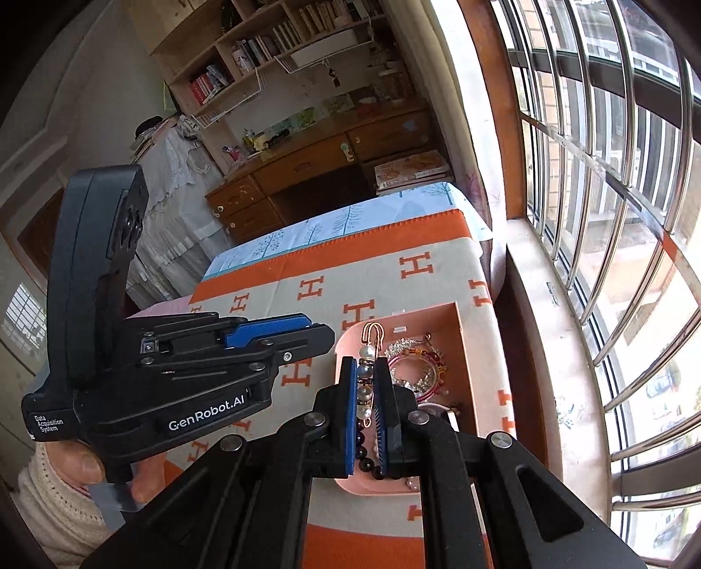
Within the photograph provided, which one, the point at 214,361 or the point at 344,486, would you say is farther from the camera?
the point at 344,486

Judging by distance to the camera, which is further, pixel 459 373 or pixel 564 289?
pixel 564 289

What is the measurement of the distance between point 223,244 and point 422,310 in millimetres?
1518

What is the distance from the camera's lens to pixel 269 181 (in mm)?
1144

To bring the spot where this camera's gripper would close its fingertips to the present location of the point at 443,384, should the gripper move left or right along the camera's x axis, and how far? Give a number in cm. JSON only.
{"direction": "right", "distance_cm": 8.1}

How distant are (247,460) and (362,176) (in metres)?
1.256

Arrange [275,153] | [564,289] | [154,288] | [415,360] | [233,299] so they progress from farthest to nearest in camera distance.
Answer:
[154,288]
[275,153]
[564,289]
[233,299]
[415,360]

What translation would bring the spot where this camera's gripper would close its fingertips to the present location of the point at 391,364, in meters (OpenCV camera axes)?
(0.030, 0.031, 0.151)

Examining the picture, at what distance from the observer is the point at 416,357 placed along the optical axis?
0.282 m

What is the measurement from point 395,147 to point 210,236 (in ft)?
3.690

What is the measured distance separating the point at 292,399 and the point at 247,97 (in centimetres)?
146.5

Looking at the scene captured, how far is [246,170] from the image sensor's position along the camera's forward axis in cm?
112.8

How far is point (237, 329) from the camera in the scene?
0.493ft

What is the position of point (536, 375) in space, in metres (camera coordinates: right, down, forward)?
(0.486, 0.208, 0.617)

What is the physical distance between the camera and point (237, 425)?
321 millimetres

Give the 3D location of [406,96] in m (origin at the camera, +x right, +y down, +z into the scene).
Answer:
(0.206, -0.948, 0.970)

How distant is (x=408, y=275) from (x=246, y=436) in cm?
32.0

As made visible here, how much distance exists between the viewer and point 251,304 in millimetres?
484

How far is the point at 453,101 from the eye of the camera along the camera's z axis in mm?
462

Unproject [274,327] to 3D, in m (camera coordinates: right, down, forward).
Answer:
(-0.056, 0.017, 0.165)

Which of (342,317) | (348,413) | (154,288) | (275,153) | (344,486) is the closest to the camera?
(348,413)

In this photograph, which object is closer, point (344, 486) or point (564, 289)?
point (344, 486)

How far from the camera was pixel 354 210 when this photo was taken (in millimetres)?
558

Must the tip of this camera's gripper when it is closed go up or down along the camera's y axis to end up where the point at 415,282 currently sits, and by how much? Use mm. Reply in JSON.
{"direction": "up", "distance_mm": 62}

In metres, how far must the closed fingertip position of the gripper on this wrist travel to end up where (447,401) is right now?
0.153

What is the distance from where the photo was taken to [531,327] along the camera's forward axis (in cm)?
65.8

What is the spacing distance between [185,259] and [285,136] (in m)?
0.995
